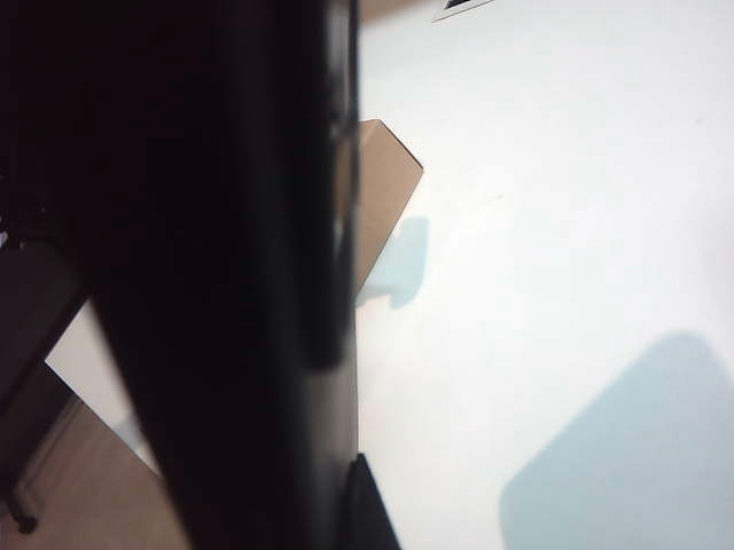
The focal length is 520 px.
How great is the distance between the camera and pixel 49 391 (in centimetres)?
254.4

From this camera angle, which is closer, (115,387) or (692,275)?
(692,275)

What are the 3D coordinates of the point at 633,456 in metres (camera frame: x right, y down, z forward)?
(0.117, 0.083, 0.236)

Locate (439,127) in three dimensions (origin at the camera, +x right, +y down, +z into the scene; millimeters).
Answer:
(62, -136, 487)

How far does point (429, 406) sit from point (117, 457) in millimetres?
2152

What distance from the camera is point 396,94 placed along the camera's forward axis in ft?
1.91

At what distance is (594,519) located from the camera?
23.3 cm

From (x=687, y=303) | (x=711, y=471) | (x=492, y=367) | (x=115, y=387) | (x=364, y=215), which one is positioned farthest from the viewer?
(x=115, y=387)

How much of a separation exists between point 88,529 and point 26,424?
2.840ft

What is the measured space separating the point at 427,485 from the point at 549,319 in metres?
0.12

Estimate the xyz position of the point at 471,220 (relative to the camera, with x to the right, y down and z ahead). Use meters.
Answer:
(0.073, -0.039, 0.389)

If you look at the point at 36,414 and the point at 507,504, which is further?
the point at 36,414

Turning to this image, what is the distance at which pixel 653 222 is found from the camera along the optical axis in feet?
0.96

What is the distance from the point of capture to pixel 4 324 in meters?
2.30

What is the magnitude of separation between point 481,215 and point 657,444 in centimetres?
19.9

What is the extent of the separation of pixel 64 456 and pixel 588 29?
8.932 ft

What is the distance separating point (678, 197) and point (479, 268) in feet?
0.40

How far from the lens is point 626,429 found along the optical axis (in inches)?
9.63

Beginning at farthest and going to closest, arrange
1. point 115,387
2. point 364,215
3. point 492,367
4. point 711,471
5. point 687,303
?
point 115,387 > point 364,215 > point 492,367 > point 687,303 > point 711,471

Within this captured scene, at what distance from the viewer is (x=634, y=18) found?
0.40 m

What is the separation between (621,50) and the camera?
0.39m

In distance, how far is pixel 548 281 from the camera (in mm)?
317

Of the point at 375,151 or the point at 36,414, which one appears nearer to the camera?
the point at 375,151
